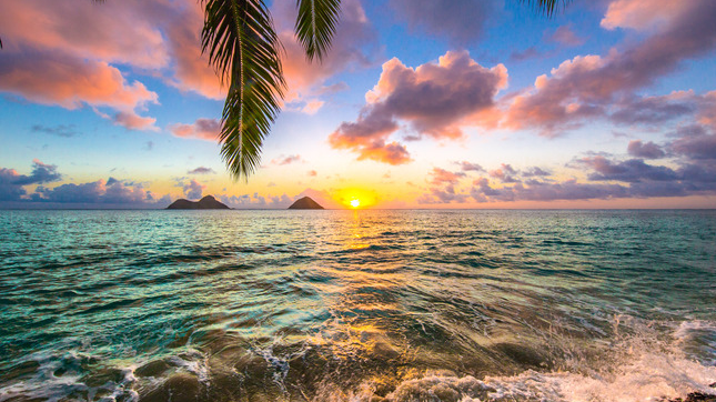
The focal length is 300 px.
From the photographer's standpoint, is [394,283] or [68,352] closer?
[68,352]

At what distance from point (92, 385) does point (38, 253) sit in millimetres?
19067

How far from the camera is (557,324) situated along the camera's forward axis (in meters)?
7.29

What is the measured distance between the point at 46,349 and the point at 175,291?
4.14m

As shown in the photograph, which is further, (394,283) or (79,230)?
(79,230)

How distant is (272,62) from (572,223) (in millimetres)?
72826

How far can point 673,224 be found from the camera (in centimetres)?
6125

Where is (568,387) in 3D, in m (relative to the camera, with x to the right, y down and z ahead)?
(3.16, 2.82, 4.68)

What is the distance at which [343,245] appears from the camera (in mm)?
23717

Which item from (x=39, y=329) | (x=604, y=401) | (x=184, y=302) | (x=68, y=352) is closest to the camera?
(x=604, y=401)

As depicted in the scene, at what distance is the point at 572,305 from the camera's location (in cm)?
885

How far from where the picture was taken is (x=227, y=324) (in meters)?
6.89

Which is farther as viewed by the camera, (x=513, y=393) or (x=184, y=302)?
(x=184, y=302)

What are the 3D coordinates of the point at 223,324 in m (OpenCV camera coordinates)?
(-3.18, 2.92, 6.88)

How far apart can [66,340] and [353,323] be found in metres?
6.09

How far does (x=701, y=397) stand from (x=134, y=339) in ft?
31.0

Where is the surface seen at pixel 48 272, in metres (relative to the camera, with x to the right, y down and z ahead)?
(-12.89, 3.00, 11.81)

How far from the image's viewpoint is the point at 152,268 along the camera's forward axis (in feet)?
43.9

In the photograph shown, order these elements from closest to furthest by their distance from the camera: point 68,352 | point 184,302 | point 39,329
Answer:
point 68,352 < point 39,329 < point 184,302

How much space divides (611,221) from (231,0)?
3800 inches

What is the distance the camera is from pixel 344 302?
8.79 m

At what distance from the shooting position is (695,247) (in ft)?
81.1

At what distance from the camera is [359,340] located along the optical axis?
6200mm
